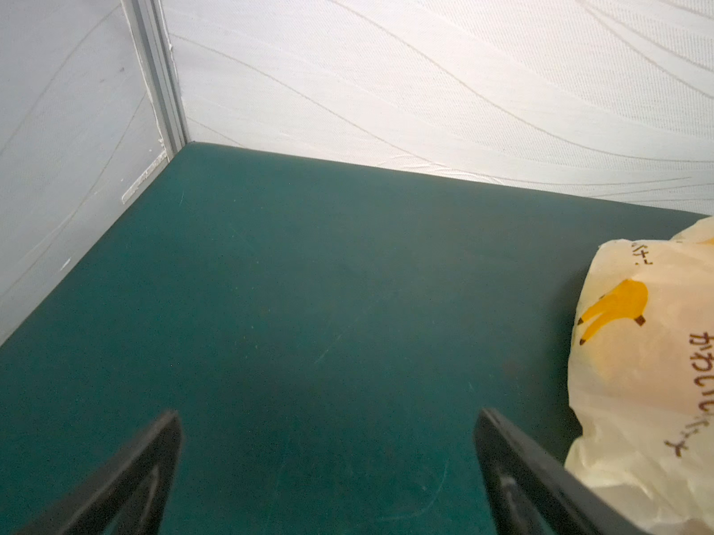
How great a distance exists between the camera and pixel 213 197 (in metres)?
0.36

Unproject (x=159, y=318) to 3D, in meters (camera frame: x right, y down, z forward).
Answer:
(-0.169, 0.041, 0.241)

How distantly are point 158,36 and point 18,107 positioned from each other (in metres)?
0.18

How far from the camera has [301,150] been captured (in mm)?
442

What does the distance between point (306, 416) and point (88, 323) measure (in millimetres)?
195

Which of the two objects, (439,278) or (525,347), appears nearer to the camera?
(525,347)

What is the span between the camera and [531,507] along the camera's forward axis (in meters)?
0.09

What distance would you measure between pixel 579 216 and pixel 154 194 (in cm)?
55.3

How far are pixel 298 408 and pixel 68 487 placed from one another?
0.14m

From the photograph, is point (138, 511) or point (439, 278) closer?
point (138, 511)

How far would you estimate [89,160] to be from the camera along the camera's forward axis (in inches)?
11.60

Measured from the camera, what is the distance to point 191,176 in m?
0.38

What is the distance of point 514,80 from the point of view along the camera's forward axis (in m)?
0.38

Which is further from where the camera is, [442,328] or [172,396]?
[442,328]

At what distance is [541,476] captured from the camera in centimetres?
7.4

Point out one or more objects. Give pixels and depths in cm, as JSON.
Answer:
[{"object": "bag", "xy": [668, 371], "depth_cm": 19.1}]

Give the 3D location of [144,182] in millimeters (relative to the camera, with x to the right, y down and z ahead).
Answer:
(-288, -108, 375)

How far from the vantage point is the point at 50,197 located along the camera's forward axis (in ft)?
0.84
